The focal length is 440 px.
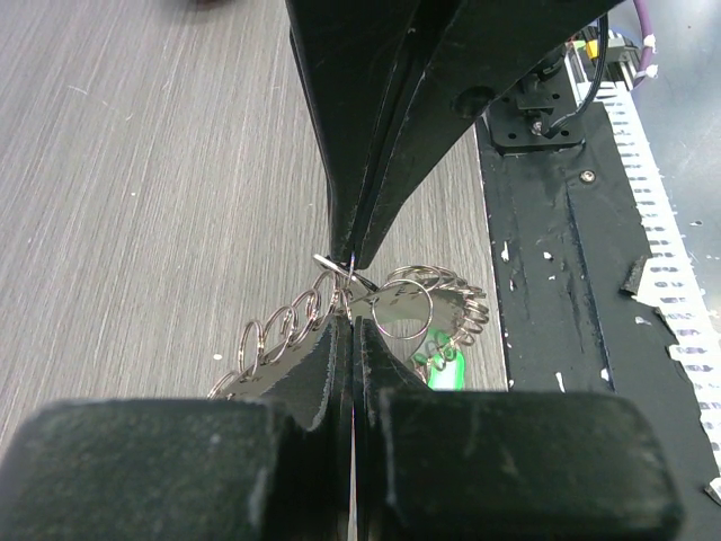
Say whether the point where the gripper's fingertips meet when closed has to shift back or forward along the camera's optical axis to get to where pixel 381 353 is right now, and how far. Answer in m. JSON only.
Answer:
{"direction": "back", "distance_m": 0.041}

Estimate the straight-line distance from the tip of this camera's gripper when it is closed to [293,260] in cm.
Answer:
18.4

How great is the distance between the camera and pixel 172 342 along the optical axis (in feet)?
1.01

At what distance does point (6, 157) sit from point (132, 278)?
208 mm

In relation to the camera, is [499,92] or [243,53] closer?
[499,92]

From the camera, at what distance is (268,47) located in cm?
43.8

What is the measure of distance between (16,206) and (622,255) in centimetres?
48.5

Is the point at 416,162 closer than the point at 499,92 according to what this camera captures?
No

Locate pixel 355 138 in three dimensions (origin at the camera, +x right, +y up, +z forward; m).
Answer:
(-0.001, 0.030, 0.099)

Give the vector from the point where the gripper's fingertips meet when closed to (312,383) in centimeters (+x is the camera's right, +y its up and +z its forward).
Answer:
(-0.7, -0.4, -6.0)

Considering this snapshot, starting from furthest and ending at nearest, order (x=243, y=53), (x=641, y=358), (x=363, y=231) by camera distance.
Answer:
(x=243, y=53)
(x=641, y=358)
(x=363, y=231)

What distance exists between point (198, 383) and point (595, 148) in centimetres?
33.7

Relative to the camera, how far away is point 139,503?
0.03 meters

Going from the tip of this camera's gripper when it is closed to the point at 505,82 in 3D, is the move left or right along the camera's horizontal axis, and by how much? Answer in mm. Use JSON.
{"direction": "right", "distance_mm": 31}

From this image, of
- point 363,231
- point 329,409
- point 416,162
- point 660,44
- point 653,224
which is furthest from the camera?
point 660,44

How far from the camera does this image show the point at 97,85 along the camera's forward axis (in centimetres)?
44.1

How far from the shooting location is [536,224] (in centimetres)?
31.6

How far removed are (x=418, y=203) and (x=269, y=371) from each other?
0.21 metres

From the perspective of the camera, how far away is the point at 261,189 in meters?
0.36

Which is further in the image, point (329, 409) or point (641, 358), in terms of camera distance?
point (641, 358)

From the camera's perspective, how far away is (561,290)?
292mm

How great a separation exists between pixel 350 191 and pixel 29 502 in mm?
97

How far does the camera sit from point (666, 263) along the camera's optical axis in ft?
0.96

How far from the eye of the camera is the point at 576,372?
26.8cm

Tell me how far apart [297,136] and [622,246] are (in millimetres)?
265

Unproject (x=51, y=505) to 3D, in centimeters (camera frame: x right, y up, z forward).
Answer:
(-2.1, -1.6, 3.0)

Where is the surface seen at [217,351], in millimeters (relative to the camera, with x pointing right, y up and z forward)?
(-97, -53, 300)
